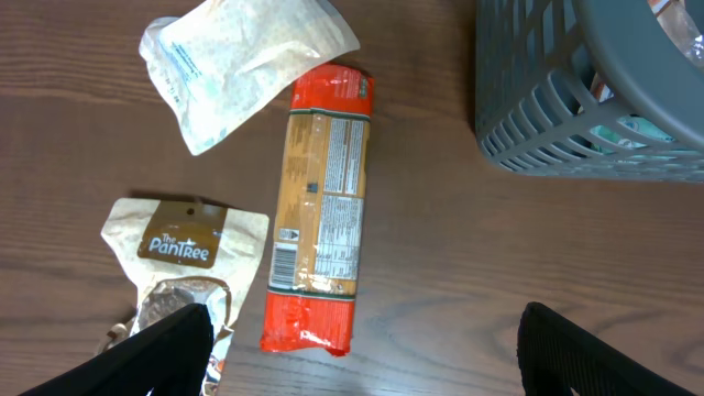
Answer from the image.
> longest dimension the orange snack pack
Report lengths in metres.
0.280m
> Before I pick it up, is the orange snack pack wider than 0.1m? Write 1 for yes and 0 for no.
0
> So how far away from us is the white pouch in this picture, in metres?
0.366m
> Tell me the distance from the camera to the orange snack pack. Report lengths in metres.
0.352m
